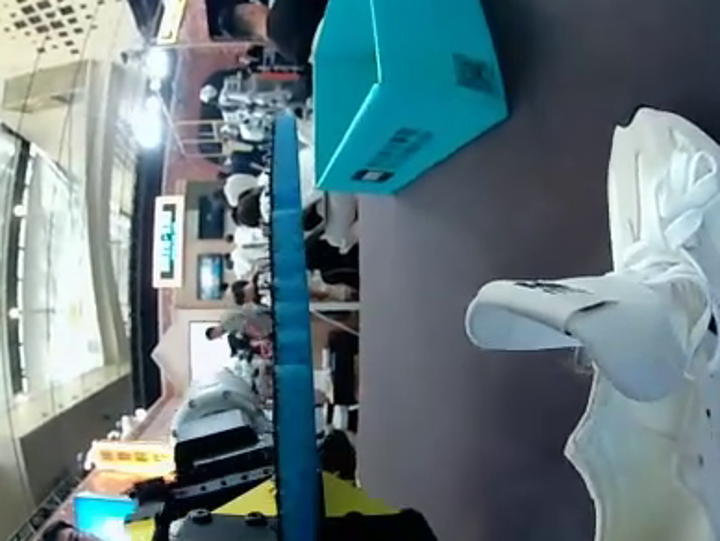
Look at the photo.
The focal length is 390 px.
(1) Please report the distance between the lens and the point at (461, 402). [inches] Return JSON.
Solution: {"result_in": 17.6}
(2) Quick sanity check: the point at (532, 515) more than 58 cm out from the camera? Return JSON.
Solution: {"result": false}
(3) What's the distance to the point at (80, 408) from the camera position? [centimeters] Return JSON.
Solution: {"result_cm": 486.2}
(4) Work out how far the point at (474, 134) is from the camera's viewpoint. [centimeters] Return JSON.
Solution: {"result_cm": 41.5}
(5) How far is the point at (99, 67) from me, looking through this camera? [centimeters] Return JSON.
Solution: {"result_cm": 473.1}
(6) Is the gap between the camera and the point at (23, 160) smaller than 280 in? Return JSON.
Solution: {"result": true}
